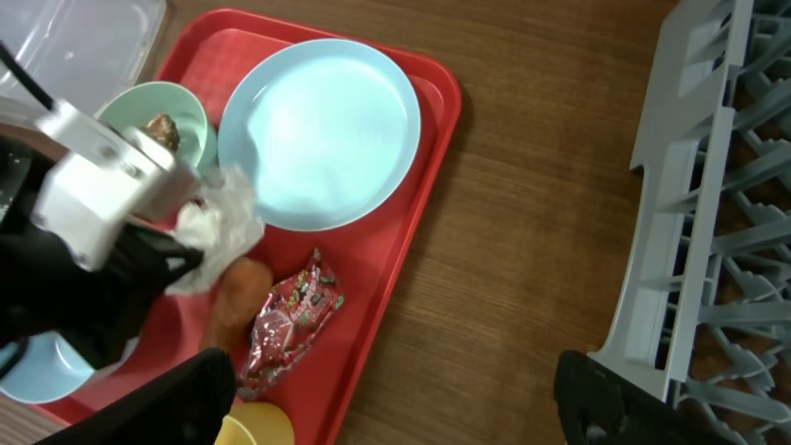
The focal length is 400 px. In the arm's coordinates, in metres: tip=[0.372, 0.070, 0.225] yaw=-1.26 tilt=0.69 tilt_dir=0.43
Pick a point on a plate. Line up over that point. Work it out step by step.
Plate: pixel (319, 127)
Going straight down, the gripper lands at: (421, 338)
Gap right in the picture ≈ -0.092 m
Gap up in the picture ≈ 0.188 m
Picture right, in the arm's axes = (cos(yaw), sin(yaw)) = (cos(-1.26), sin(-1.26)) = (0.306, -0.952)
Picture up, in the arm's axes = (-sin(yaw), cos(yaw)) = (0.952, 0.306)
Move = gap right × picture right + gap up × picture up = -0.092 × (0.306, -0.952) + 0.188 × (0.952, 0.306) = (0.151, 0.145) m
Target = tip + move = (0.372, 0.070) + (0.151, 0.145) = (0.523, 0.215) m
Distance to move = √(0.151² + 0.145²) = 0.209 m
Lined up already (within 0.02 m)? 0.209 ≥ 0.02, so no
